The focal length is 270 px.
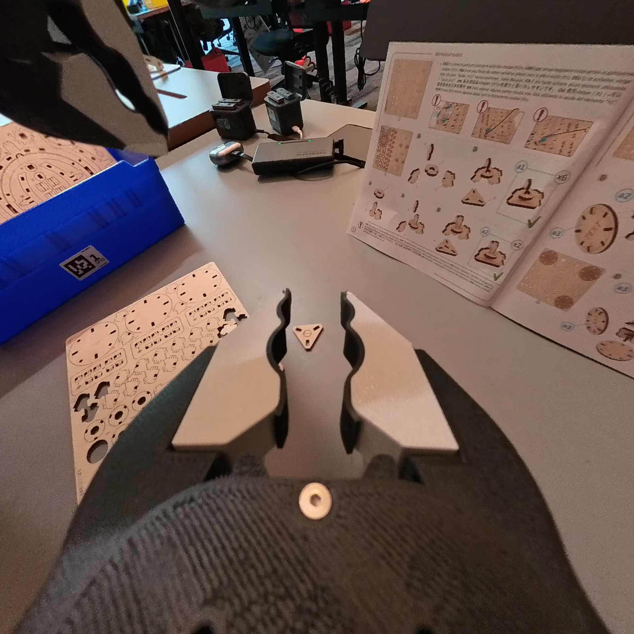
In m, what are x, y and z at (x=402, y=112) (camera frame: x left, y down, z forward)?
(-0.077, -0.185, 0.240)

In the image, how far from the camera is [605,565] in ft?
0.47

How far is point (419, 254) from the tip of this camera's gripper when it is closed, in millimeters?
170

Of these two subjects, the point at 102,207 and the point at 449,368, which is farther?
the point at 102,207

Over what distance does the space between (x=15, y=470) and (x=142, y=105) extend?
0.30m

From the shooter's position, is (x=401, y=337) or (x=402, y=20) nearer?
(x=401, y=337)

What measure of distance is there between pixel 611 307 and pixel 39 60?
33.4 cm

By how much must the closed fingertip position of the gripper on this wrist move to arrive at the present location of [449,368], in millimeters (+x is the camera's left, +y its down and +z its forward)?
(-109, 56, 66)

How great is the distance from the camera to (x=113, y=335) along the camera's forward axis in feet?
0.94

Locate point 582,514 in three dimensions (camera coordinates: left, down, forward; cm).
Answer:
(-15.7, 11.7, 15.7)

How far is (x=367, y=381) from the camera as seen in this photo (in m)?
0.08

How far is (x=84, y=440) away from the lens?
225mm

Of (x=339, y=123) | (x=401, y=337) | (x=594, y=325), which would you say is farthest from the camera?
(x=339, y=123)

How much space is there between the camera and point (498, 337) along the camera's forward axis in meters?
0.23

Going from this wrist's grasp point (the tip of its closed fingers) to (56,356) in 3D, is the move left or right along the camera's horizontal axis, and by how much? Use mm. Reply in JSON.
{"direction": "left", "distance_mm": 279}

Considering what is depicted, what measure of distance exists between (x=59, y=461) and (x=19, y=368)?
0.14 metres

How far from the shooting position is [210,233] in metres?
0.37

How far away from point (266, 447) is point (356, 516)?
0.107 ft

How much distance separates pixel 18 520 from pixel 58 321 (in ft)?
0.67

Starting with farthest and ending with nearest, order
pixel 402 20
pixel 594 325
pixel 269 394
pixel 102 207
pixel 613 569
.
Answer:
1. pixel 102 207
2. pixel 402 20
3. pixel 594 325
4. pixel 613 569
5. pixel 269 394

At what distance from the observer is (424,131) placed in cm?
23.3

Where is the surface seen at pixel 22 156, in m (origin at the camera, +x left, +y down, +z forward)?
(0.404, -0.220, 0.364)

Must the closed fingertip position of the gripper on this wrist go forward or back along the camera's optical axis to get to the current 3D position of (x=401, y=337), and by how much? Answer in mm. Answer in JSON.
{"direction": "back", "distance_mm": 55}

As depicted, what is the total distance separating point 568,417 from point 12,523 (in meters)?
0.41

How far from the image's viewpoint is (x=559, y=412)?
0.620 ft

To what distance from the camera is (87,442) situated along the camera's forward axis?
224mm

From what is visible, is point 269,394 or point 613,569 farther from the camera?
point 613,569
